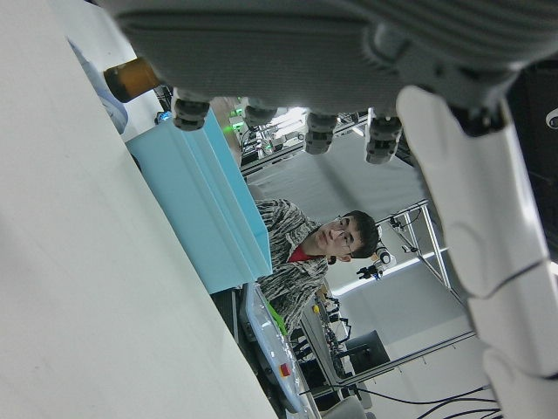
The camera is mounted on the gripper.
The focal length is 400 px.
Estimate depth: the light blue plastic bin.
About 66.0cm

